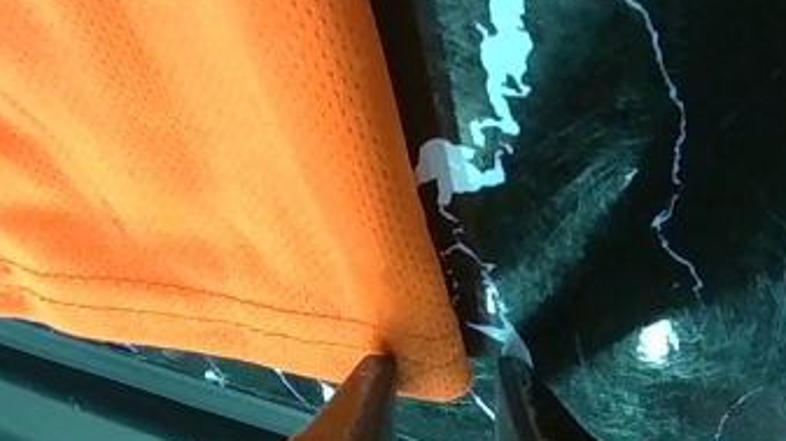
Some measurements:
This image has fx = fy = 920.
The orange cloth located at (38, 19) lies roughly 8 centimetres from the fingertips.
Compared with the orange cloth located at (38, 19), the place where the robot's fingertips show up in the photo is lower.
